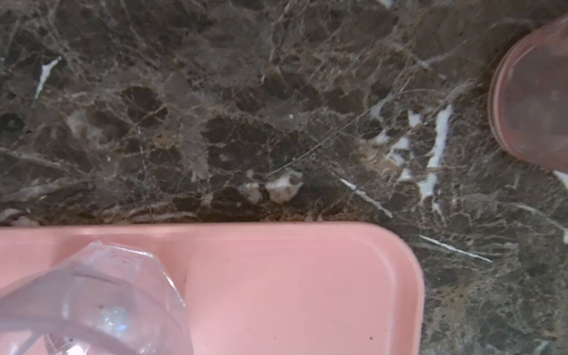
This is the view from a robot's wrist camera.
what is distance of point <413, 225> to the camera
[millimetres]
About 188 millimetres
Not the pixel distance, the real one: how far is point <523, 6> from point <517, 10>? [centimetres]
About 0.3 centimetres
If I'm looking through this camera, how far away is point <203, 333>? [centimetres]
About 16.3 centimetres
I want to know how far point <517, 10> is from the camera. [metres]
About 0.189 metres
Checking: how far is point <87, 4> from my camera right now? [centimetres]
About 14.2 centimetres
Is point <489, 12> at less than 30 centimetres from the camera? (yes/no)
Yes
